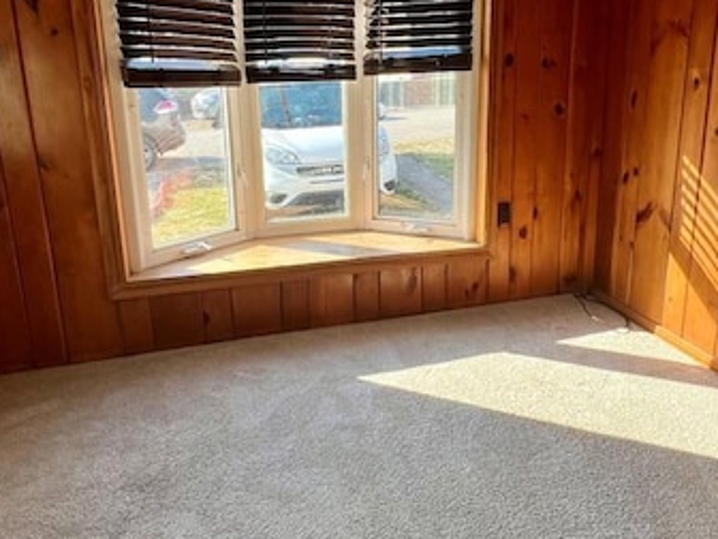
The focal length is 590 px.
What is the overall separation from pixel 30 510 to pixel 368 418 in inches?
39.6

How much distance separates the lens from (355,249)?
2832 millimetres

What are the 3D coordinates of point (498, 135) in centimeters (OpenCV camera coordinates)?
(67, -63, 265)

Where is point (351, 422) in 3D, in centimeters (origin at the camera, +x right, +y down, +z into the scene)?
(-2, 51, 211)

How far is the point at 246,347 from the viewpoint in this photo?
2650mm

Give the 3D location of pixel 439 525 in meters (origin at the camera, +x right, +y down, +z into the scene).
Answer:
(0.22, 0.67, 1.66)

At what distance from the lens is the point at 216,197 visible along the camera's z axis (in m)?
2.83

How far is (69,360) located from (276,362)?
0.85 meters

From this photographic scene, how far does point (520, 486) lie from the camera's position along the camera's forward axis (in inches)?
69.7

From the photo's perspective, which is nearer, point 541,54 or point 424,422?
point 424,422

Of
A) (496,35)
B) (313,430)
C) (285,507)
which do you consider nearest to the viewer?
(285,507)

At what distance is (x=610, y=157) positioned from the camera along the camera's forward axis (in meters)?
2.70

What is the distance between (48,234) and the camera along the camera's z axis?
2.38m

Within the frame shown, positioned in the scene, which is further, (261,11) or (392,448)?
(261,11)

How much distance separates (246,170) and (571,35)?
1671 millimetres

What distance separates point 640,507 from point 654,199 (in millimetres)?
1359

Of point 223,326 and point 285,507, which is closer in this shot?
point 285,507

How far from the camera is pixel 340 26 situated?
2.63m

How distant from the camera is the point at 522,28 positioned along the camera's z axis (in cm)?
251

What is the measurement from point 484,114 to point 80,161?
1716mm

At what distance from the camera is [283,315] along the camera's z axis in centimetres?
274

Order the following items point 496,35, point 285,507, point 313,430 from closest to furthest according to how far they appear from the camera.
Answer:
point 285,507 < point 313,430 < point 496,35

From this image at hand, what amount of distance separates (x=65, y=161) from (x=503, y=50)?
1.88 m
